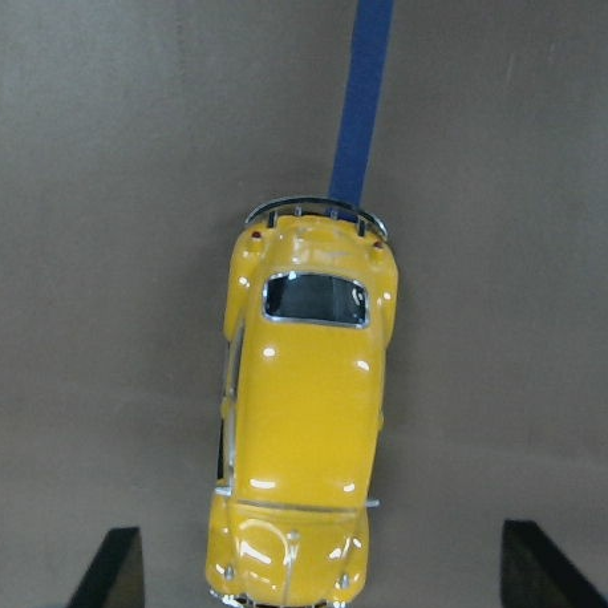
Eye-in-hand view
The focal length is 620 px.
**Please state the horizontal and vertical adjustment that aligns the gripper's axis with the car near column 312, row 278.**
1 millimeter left, then 68 millimeters up

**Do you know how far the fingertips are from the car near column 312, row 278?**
68 millimeters

